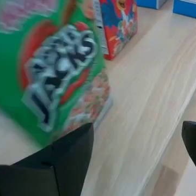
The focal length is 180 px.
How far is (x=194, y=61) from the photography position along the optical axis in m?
0.18

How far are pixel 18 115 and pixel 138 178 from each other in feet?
0.29

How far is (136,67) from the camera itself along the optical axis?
0.20 meters

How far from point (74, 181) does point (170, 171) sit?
225mm

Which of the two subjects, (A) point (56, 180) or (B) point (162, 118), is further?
(B) point (162, 118)

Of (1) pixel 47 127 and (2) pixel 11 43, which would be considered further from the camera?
(1) pixel 47 127

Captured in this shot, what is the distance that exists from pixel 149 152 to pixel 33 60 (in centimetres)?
10.1

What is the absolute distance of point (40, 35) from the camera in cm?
9.4

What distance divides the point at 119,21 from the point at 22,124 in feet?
0.48

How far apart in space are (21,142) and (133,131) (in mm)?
96

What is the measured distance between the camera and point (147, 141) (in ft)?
0.45

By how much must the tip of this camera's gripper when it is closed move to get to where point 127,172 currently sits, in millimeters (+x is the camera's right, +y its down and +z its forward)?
(-3, 33, 18)

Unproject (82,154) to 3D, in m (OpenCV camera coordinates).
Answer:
(-0.007, 0.028, 0.087)

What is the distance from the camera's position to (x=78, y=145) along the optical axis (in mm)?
83

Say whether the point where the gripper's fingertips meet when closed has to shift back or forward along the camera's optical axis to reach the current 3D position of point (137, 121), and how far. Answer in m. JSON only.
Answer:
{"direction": "forward", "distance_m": 0.043}

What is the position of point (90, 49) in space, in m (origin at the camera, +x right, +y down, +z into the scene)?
(-0.005, -0.033, 0.122)

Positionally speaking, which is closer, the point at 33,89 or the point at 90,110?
the point at 33,89

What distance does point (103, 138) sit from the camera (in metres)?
0.15

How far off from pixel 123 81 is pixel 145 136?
0.07 meters

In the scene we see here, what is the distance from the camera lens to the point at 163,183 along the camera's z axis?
0.804 ft

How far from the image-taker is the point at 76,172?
0.08 meters

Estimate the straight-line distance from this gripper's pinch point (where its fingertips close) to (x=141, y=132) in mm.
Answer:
39

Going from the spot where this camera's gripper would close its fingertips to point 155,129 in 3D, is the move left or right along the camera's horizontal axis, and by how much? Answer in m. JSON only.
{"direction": "right", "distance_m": 0.023}

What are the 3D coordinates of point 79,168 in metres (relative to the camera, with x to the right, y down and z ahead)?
(-0.008, 0.033, 0.083)

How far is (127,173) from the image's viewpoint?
0.407ft

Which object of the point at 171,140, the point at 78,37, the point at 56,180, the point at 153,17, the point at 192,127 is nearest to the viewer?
the point at 56,180

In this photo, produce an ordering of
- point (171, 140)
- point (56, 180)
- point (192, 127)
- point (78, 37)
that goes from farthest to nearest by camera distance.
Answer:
point (171, 140) → point (78, 37) → point (192, 127) → point (56, 180)
